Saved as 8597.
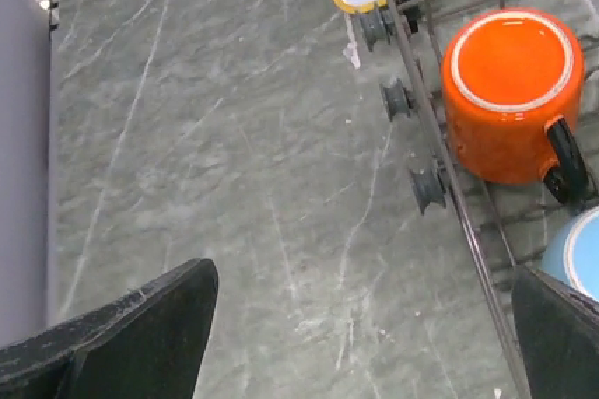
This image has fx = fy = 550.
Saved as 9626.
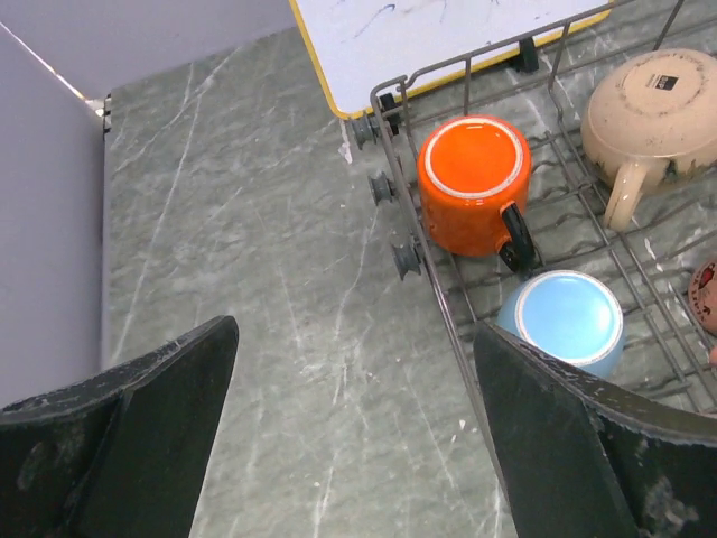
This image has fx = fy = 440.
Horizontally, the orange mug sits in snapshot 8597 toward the right.
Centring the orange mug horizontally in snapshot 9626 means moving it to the left.
